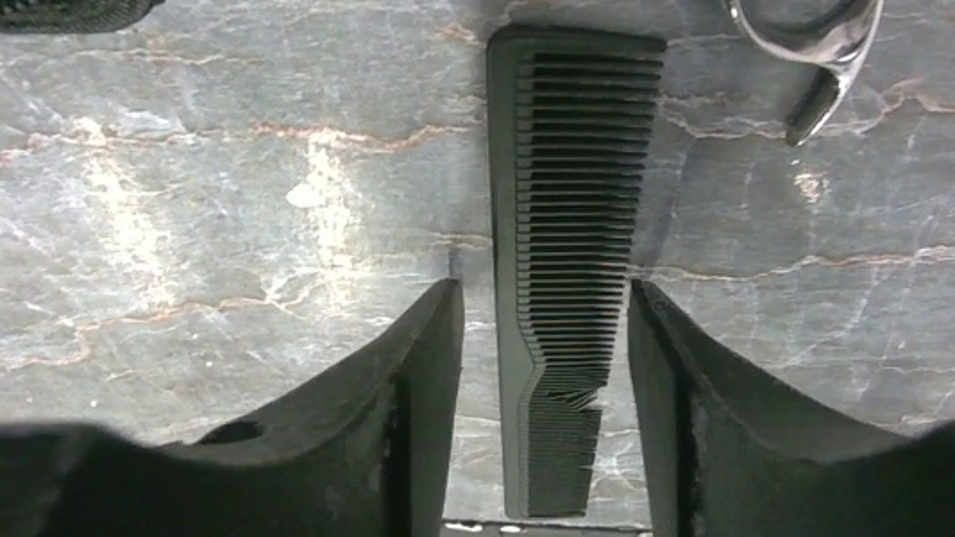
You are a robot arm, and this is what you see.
forward fingertip travel left to the comb @ 567,215 ... 0.005 metres.
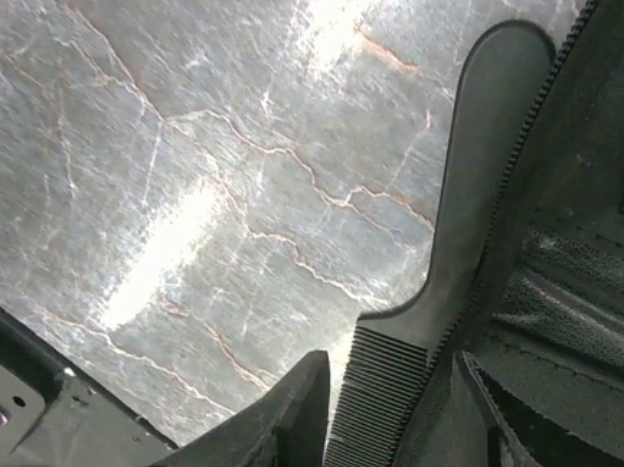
forward fingertip travel left to the black comb @ 444,297 ... 0.022 metres.
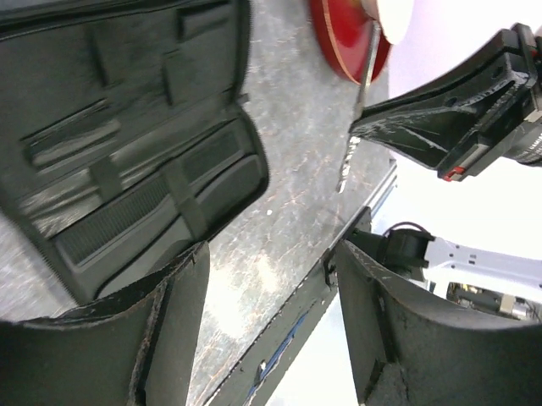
forward fingertip travel left to the case @ 128,161 ... 0.096 metres.
